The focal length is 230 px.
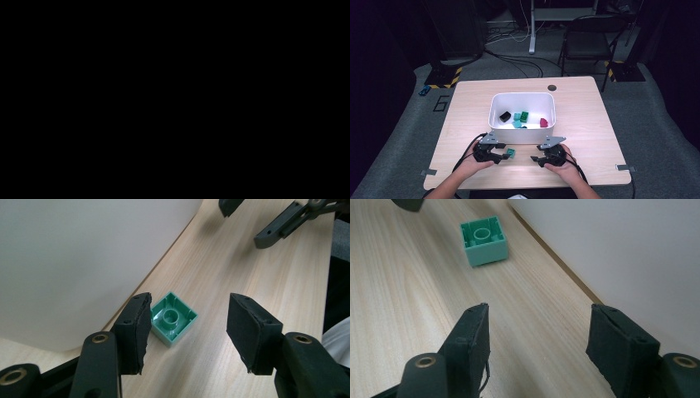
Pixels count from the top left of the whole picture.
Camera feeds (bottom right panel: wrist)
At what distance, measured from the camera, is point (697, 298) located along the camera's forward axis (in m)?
0.090

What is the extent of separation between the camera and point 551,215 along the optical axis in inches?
6.30

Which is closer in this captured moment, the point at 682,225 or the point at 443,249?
the point at 682,225

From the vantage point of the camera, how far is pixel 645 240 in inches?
3.90

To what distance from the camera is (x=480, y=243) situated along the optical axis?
0.178m

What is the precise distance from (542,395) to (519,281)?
0.280 feet

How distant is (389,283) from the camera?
181 mm

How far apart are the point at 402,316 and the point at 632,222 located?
0.512 ft

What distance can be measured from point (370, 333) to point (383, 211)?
147 mm

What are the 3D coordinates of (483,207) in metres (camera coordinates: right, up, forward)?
(-0.043, 0.092, 0.233)

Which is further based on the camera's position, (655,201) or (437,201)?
(437,201)

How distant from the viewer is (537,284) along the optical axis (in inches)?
6.87

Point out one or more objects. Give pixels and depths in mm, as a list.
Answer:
- green brick (485, 240): 176 mm

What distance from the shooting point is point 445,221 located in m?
0.223

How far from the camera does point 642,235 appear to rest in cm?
9.9

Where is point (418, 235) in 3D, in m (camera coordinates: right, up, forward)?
(-0.101, 0.060, 0.213)

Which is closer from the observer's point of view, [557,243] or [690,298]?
[690,298]
